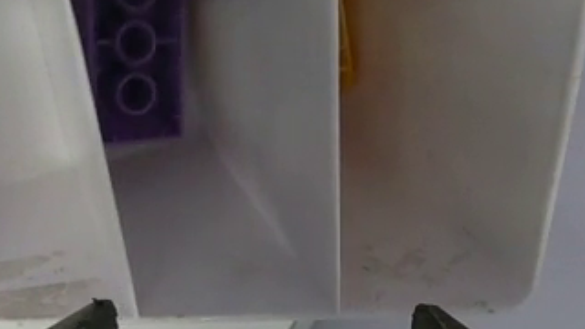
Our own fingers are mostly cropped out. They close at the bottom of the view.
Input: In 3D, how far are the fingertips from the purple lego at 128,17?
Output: The Euclidean distance from the gripper fingertips to the purple lego at 128,17 is 9.9 cm.
